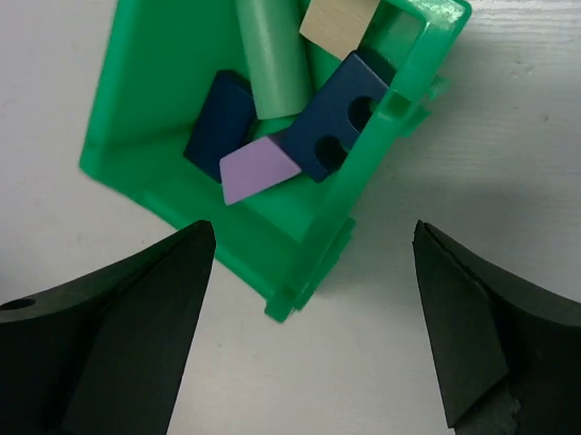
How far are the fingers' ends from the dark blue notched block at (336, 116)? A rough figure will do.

65 millimeters.

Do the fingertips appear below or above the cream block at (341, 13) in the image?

Below.

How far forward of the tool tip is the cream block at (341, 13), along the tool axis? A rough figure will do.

96 millimeters.

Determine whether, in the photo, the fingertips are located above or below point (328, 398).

Above.

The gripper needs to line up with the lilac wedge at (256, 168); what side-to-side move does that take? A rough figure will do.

33 millimeters left.

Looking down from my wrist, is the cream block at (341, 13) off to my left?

Nope.

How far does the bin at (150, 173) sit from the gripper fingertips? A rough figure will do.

128 millimeters.

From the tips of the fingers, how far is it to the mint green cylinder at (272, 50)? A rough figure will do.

94 millimeters.

